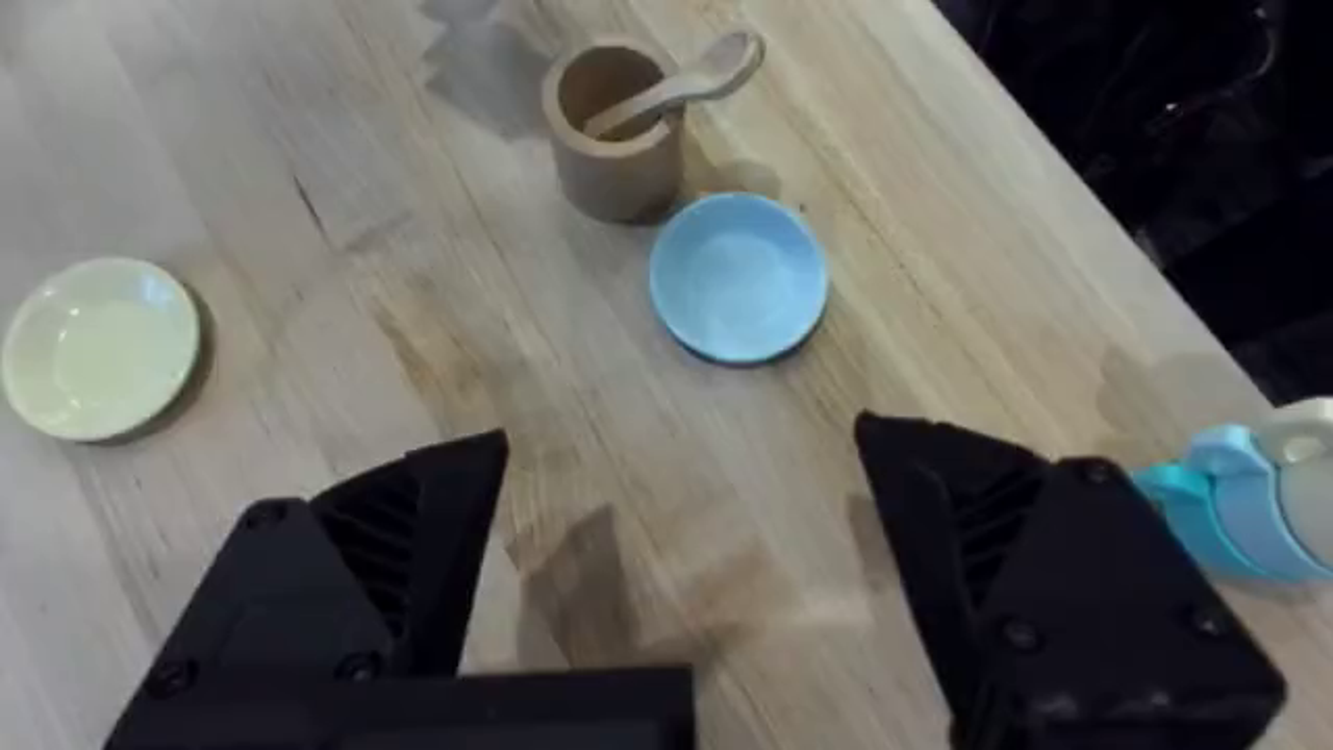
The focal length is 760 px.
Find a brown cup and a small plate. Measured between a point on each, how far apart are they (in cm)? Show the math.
Brown cup: pixel (621, 173), depth ≈ 31.2 cm
Small plate: pixel (105, 330), depth ≈ 32.8 cm
Gap in the image plane ≈ 23.2 cm
Depth gap = 32.8 − 31.2 = 1.6 cm
Distance = √(gap in the image plane² + depth gap²) = √(23.2² + 1.6²) = 23.3 cm
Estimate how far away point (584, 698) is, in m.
0.095
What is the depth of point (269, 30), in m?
0.373
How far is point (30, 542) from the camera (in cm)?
30.9
